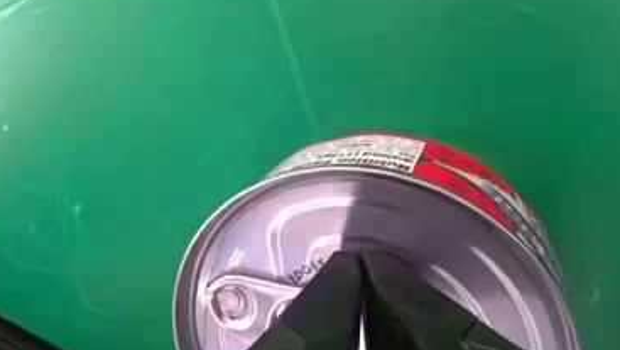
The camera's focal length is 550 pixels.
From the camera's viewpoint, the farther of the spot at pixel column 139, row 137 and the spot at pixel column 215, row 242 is the spot at pixel column 139, row 137.
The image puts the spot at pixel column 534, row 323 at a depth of 0.097 m.
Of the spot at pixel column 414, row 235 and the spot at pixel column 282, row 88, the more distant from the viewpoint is the spot at pixel column 282, row 88.
